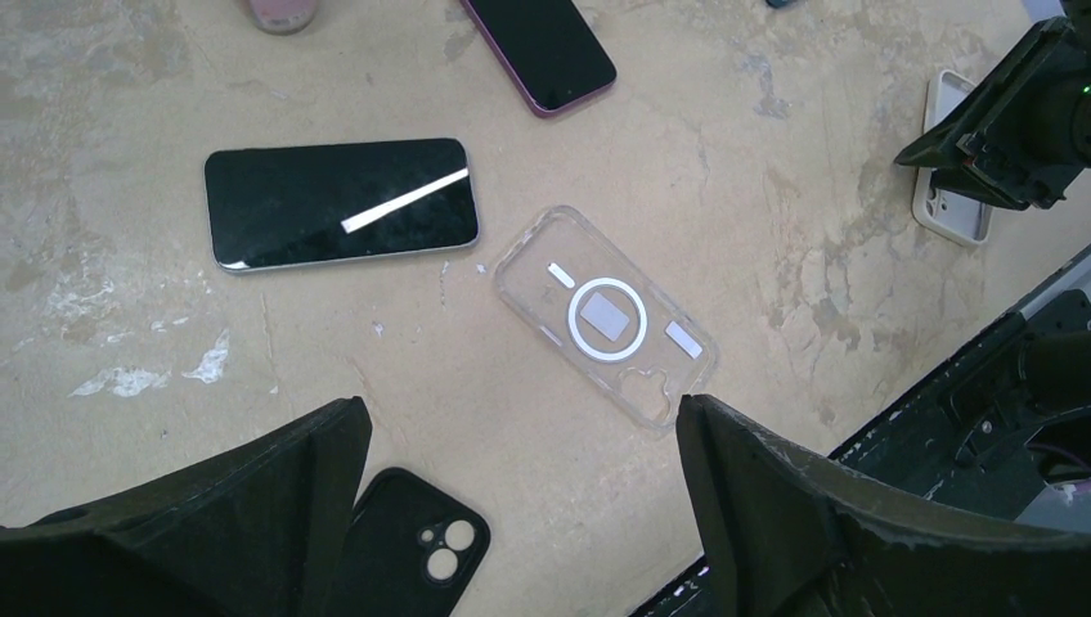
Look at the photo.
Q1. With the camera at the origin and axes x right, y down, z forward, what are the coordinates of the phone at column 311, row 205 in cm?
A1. [-13.7, -6.2, 31.3]

